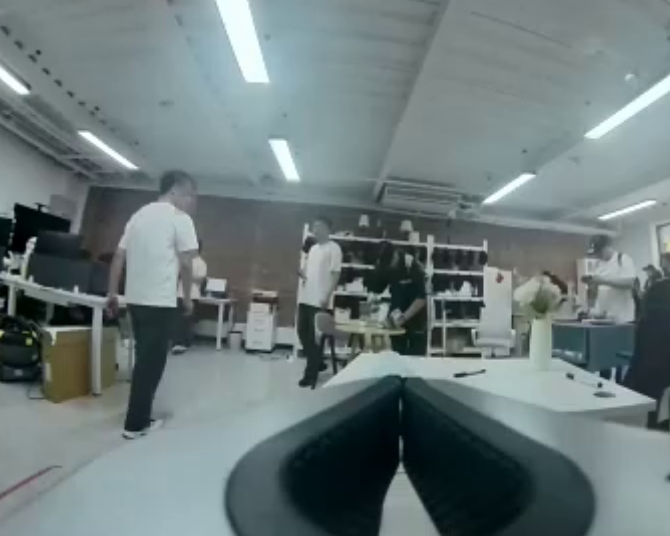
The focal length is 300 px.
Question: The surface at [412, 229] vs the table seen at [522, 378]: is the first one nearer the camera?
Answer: nope

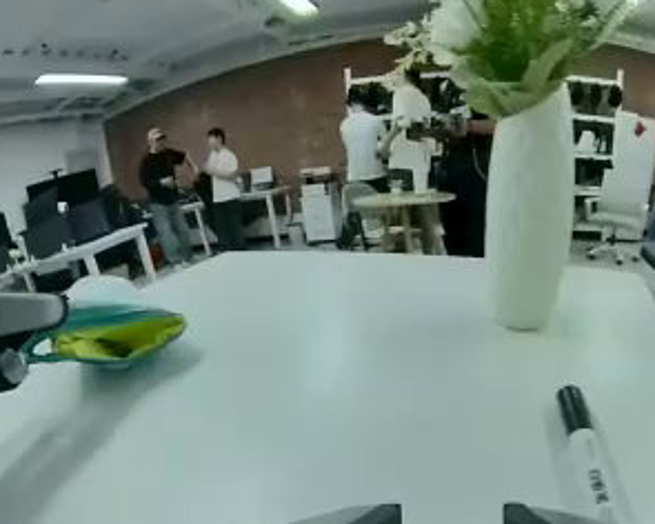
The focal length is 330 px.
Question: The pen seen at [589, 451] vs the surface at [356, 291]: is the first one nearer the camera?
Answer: yep

